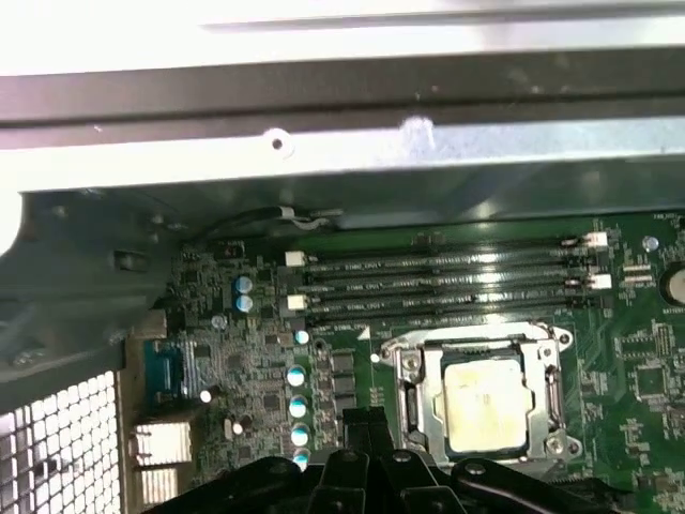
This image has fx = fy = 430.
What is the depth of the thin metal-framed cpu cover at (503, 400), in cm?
21.6
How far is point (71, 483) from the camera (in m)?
0.14
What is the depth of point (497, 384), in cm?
20.8
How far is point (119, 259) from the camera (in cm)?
12.7
